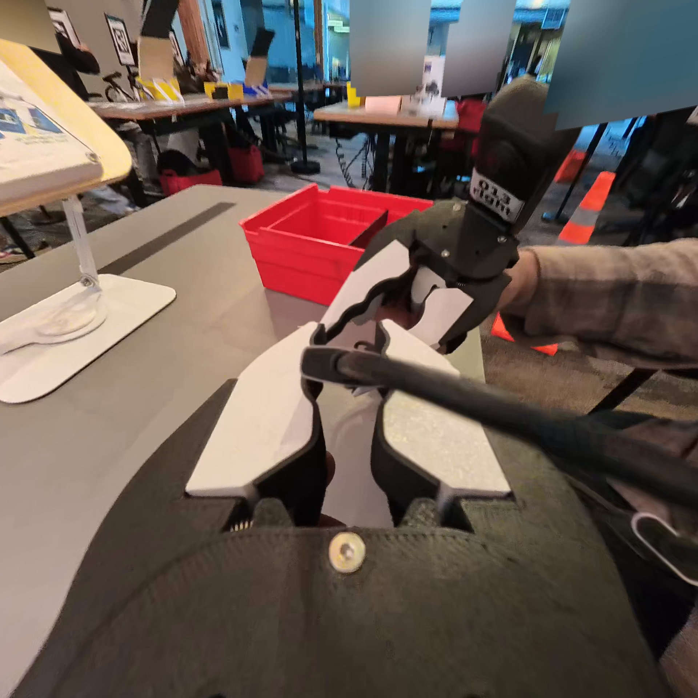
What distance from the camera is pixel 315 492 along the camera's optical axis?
24.1 centimetres

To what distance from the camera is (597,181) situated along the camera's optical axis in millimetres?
1045

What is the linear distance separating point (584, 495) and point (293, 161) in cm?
445.8

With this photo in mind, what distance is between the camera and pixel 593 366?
1341 mm

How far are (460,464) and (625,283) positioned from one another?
0.946 ft

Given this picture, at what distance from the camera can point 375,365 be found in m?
0.076

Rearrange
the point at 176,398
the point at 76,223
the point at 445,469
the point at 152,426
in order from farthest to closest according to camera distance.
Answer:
the point at 76,223 → the point at 176,398 → the point at 152,426 → the point at 445,469

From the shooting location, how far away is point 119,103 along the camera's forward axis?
6.807 ft

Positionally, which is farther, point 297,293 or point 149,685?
point 297,293

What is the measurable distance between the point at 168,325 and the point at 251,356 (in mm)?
135

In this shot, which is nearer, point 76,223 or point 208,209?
point 76,223

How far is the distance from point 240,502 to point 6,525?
0.302 metres

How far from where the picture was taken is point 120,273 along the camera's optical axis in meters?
0.485

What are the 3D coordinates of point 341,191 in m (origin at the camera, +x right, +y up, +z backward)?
(-0.012, 0.276, -0.512)

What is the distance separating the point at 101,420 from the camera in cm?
28.7

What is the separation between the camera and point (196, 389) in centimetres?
31.7

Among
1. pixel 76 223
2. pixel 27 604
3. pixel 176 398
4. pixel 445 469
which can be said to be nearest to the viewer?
pixel 445 469

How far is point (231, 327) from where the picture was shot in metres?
0.394

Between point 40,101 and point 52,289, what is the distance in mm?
246

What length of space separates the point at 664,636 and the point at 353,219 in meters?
0.587

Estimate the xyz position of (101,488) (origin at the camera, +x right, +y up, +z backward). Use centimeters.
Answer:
(-20.4, -11.5, -24.2)

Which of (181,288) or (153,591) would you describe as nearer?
(153,591)

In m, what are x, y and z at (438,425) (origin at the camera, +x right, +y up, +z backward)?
(0.023, -0.020, -0.077)
